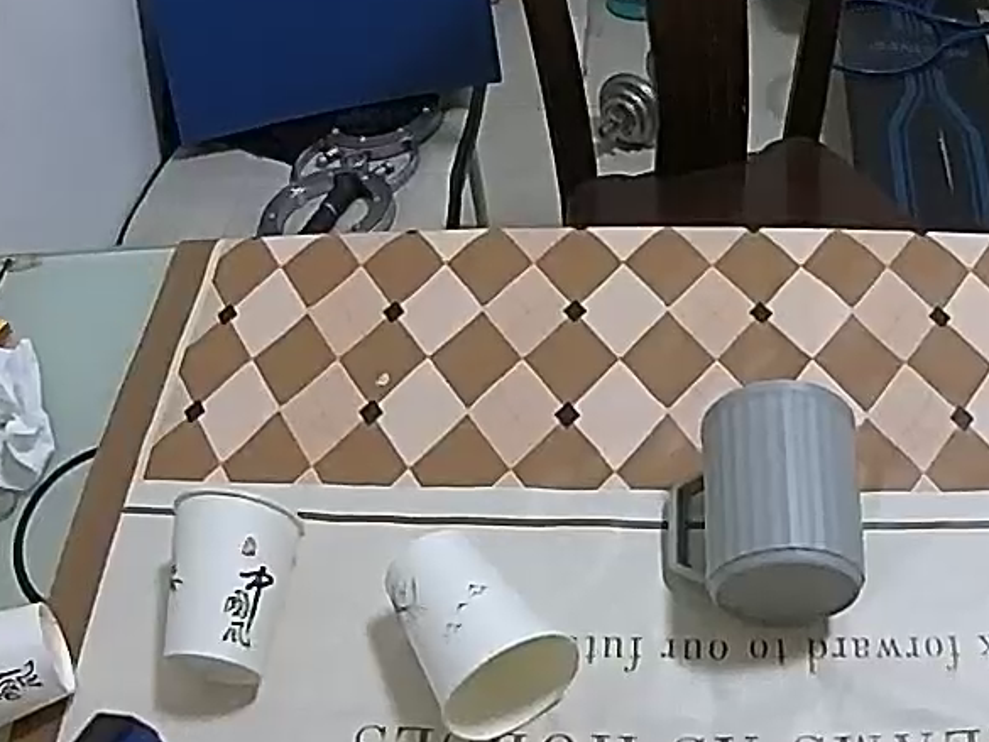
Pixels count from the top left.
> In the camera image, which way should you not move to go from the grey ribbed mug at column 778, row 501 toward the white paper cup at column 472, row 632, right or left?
Right
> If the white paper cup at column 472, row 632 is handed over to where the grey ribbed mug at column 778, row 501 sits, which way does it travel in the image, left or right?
Right
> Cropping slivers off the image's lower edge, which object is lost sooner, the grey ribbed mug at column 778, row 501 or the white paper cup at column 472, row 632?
The white paper cup
